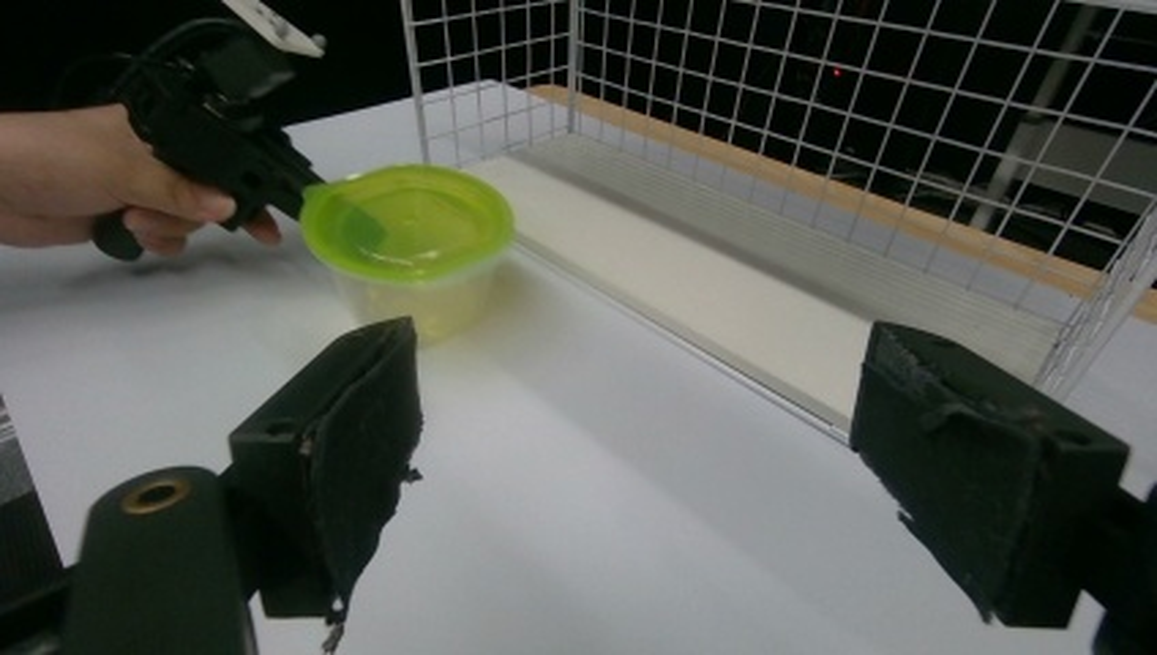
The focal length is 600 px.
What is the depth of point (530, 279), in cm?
37.7
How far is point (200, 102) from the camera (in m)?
0.297
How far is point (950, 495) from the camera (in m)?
0.075
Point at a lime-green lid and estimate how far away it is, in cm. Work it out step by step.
Location: (402, 225)
Edges: (303, 237), (511, 211)
Apparent span = √((511 - 303)² + (237 - 211)²) = 210 px
True span ≈ 10.7 cm
Distance from the camera = focal length × true span / apparent span = 600 × 10.7 / 210 = 30.6 cm
